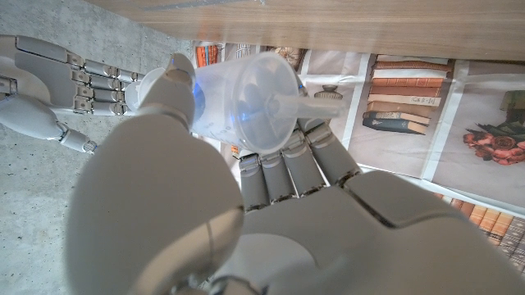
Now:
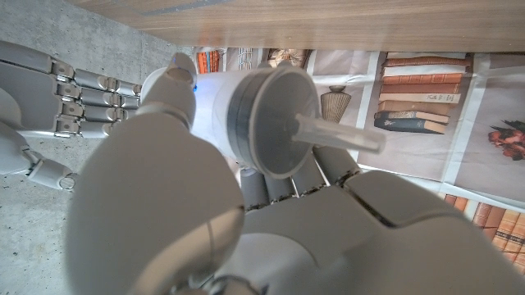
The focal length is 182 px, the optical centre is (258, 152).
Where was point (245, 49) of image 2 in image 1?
[243, 45]
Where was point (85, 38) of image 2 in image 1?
[86, 30]
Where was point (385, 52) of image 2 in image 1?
[375, 55]
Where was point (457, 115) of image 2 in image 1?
[437, 118]
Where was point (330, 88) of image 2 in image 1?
[324, 87]
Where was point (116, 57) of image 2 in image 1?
[116, 50]
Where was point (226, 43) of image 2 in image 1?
[225, 39]
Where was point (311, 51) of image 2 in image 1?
[306, 50]
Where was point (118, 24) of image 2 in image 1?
[118, 16]
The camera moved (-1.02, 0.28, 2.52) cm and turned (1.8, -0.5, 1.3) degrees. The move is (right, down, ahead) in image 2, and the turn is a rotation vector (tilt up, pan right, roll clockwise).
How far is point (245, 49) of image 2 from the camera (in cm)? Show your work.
Same point in image 1: (243, 45)
Lens distortion: small, but non-square pixels can throw off triangulation
Depth by eye: about 64.7 cm
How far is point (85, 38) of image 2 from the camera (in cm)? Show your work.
Same point in image 1: (86, 30)
Lens distortion: small, but non-square pixels can throw off triangulation
Depth by eye: about 57.3 cm
